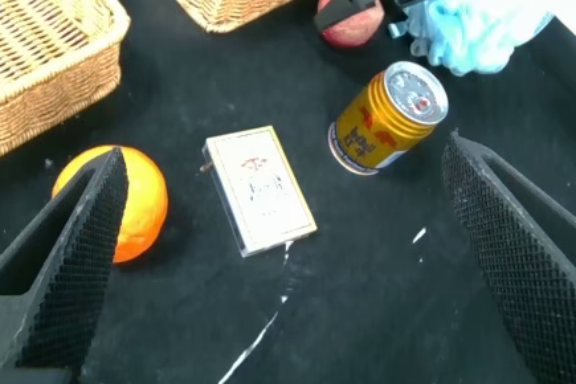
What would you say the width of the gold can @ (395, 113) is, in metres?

About 0.060m, judging by the image.

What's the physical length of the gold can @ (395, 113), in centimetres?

Estimated 10.7cm.

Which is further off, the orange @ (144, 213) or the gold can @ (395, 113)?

The gold can is the farther one.

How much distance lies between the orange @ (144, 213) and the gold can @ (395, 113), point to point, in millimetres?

About 205mm.

